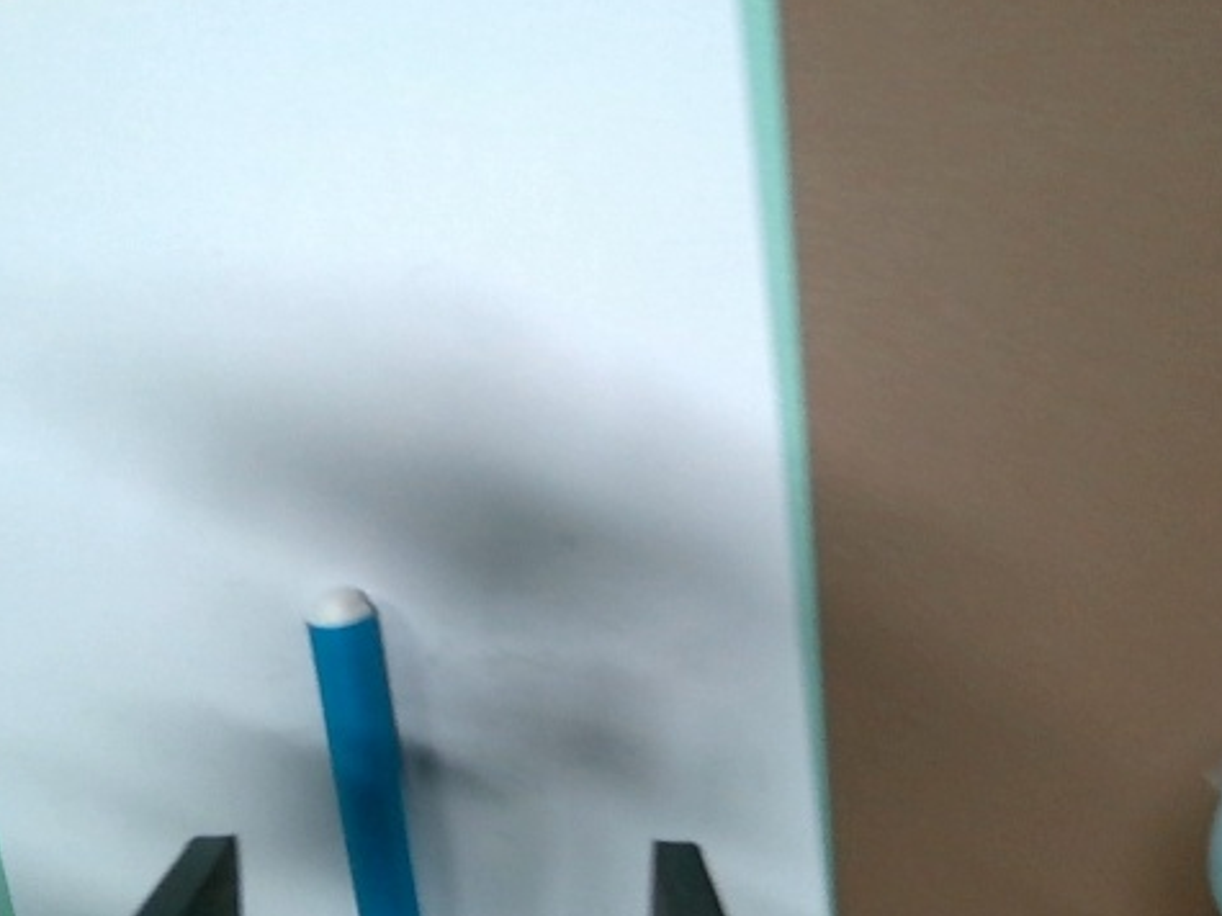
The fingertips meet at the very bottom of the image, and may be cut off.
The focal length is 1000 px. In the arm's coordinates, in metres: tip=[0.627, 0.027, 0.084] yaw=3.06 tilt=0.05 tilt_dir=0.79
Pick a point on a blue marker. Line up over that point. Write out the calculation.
Blue marker: pixel (366, 760)
Where the gripper would land: (481, 715)
Offset right in the picture ≈ -0.027 m
Offset up in the picture ≈ -0.007 m
Picture right, in the arm's axes = (cos(yaw), sin(yaw)) = (cos(3.06), sin(3.06)) = (-0.997, 0.082)
Picture up, in the arm's axes = (-sin(yaw), cos(yaw)) = (-0.082, -0.997)
Move = offset right × picture right + offset up × picture up = -0.027 × (-0.997, 0.082) + (-0.007) × (-0.082, -0.997) = (0.027, 0.005) m
Target = tip + move = (0.627, 0.027) + (0.027, 0.005) = (0.654, 0.032) m
Distance to move = √(0.027² + 0.005²) = 0.027 m
Lined up already (within 0.02 m)? 0.027 ≥ 0.02, so no
